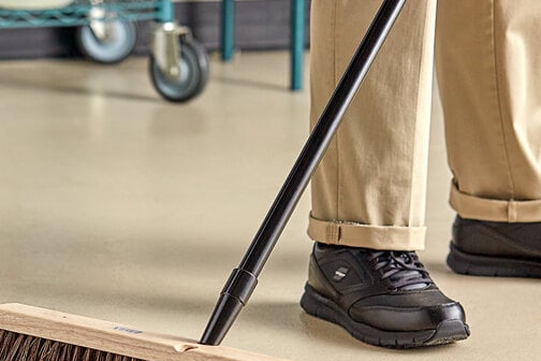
1. what is distance of the shoe sole @ (379,335) to the camera
(in m) Round it. Reply in plain English.
The range from the camera to the shoe sole @ (379,335) is 2.9m.
2. For this image, determine the depth of the black sneaker @ (380,297). (in m) Round it. Reply in plain English.
The black sneaker @ (380,297) is at a depth of 2.9m.
3. Distance, the cuffed pant hem @ (366,235) to the shoe sole @ (379,335), in m? Round it. Reply in plain English.
The distance of the cuffed pant hem @ (366,235) from the shoe sole @ (379,335) is about 0.2m.
